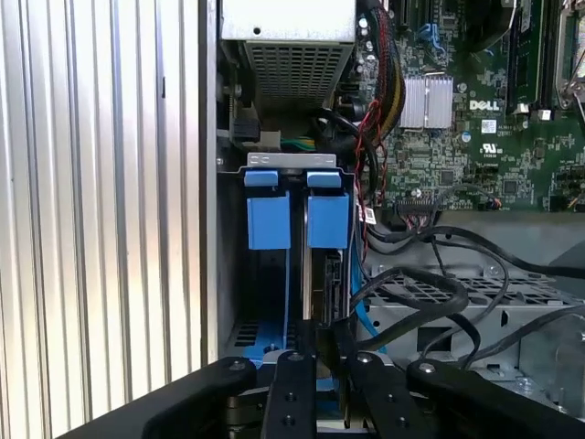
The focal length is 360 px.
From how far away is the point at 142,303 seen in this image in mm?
340

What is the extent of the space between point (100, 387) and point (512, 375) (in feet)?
1.146

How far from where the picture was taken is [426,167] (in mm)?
315

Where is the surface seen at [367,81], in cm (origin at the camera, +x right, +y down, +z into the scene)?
(6.5, -12.2, 30.8)

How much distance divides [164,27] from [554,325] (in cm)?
37.8

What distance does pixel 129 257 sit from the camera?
336 millimetres

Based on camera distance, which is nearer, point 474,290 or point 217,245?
point 217,245

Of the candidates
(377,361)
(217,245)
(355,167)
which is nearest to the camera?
(377,361)

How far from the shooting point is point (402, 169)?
1.031 ft

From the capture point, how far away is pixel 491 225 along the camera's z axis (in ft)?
1.094

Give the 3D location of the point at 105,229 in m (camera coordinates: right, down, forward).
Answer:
(-0.172, 0.004, 0.333)

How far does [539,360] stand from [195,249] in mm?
280

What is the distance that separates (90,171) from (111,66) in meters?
0.096

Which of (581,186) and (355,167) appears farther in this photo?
(581,186)

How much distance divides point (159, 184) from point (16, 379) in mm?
227

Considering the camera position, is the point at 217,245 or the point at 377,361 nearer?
the point at 377,361

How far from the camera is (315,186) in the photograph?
179 mm

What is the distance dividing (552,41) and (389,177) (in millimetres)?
177

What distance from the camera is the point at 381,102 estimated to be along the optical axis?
248 millimetres

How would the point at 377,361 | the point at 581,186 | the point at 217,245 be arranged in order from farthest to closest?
the point at 581,186 → the point at 217,245 → the point at 377,361

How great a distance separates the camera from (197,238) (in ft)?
1.116

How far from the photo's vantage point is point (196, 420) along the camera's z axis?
0.090 metres

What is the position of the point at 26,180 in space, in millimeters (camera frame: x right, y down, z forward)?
(-240, -40, 325)
